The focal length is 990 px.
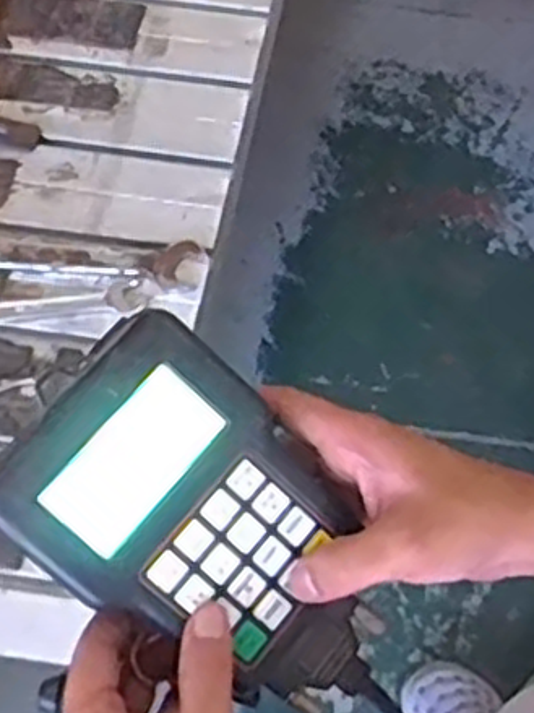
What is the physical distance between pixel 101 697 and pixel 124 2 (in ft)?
2.635

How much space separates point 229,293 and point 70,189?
2.534ft

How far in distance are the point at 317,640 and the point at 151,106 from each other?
0.647 meters

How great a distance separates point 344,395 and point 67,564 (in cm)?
124.8

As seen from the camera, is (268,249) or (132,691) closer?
(132,691)

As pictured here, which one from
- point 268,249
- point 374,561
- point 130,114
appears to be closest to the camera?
point 374,561

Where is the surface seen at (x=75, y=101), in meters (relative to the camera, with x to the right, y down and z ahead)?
(-0.193, -0.258, 0.988)

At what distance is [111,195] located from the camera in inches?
36.94

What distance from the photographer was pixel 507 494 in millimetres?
440

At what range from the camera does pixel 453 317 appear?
5.529 feet

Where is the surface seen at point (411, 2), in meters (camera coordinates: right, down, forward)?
(0.295, -0.725, 1.928)

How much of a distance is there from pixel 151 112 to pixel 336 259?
803 mm

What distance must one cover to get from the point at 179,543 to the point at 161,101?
25.32 inches

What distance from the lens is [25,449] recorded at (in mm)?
418

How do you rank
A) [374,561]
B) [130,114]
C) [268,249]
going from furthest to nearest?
[268,249] > [130,114] > [374,561]

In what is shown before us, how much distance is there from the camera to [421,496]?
430 millimetres

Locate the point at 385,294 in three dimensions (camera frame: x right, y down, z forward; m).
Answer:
(0.207, -0.109, 1.711)

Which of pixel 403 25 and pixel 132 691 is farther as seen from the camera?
pixel 403 25

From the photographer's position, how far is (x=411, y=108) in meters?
1.851

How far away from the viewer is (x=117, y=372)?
424 millimetres

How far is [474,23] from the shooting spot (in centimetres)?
191.2

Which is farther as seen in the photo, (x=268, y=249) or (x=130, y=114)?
(x=268, y=249)

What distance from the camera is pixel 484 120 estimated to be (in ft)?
6.085
